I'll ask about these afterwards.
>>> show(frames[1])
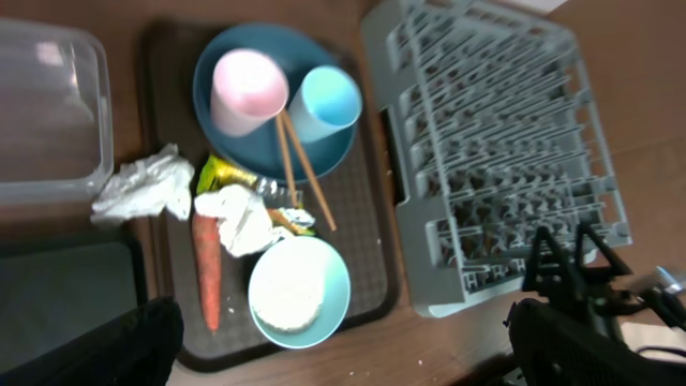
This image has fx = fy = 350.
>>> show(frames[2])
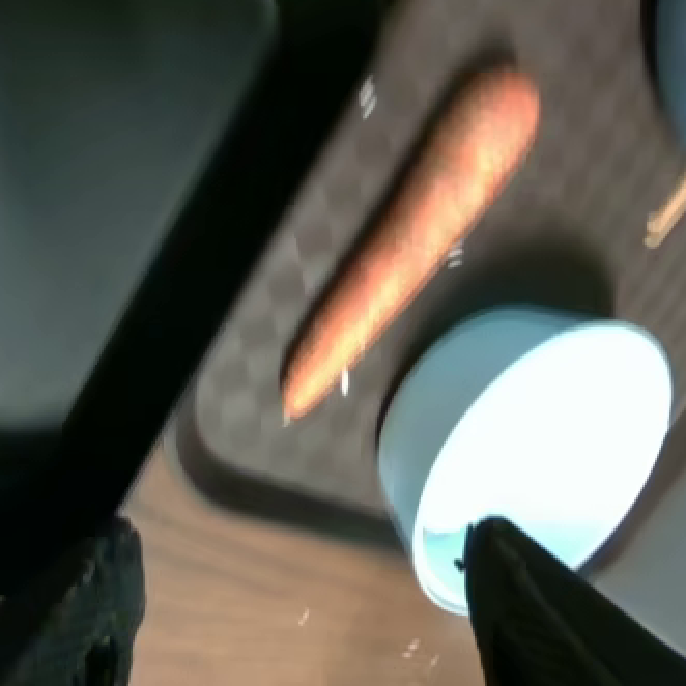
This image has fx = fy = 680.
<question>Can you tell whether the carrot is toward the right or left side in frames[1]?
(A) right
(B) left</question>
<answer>(B)</answer>
